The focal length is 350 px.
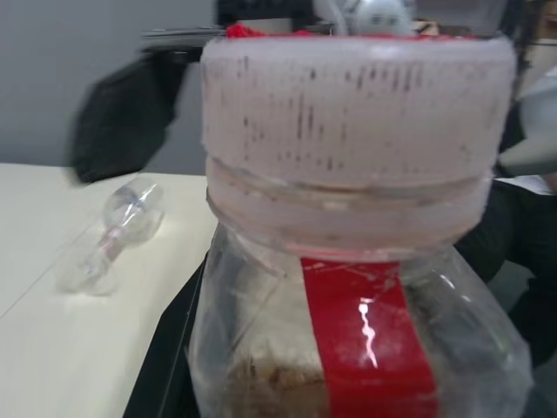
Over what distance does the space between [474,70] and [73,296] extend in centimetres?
39.0

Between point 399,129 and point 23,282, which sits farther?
point 23,282

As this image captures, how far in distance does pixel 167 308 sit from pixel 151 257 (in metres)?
0.35

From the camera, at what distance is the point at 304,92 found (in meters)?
0.06

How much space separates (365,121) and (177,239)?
0.40 metres

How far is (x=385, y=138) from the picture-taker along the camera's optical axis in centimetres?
6.4

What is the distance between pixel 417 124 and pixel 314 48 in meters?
0.02

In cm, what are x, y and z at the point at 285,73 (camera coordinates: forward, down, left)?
(6.3, -2.5, -0.1)

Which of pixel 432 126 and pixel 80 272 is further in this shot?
pixel 80 272

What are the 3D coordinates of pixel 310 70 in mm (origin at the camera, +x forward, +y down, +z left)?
(61, -25, -6)

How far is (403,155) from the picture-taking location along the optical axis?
0.07m

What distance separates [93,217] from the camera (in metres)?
0.46

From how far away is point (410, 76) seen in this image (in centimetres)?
6.0

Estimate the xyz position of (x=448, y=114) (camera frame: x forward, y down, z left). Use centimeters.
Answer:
(6.4, -1.8, -3.2)

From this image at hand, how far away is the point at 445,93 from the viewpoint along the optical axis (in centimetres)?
6.2

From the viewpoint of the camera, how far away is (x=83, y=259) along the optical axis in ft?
1.28

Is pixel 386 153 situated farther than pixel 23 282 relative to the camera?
No

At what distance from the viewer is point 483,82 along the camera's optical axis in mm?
65

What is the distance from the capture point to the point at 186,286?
73mm

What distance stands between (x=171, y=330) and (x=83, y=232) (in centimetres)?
43.3
